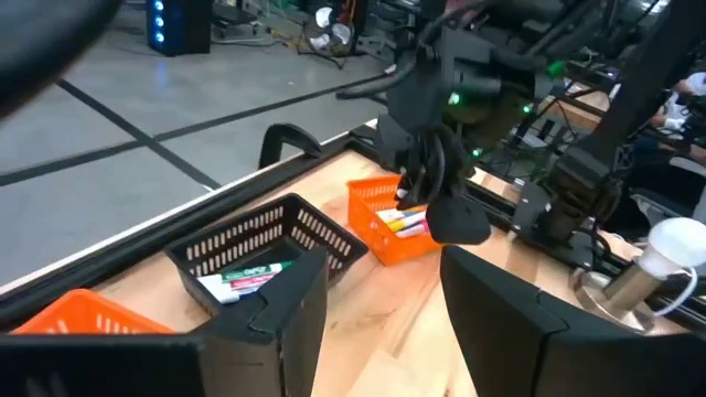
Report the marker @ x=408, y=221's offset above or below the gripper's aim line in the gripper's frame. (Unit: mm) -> Down 137mm.
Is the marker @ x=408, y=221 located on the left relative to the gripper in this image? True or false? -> False.
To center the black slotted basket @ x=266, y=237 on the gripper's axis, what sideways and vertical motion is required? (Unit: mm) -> Left 109mm, down 115mm.
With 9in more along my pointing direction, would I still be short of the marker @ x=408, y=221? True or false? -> True.
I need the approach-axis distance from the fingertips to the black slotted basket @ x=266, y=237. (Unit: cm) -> 26cm.
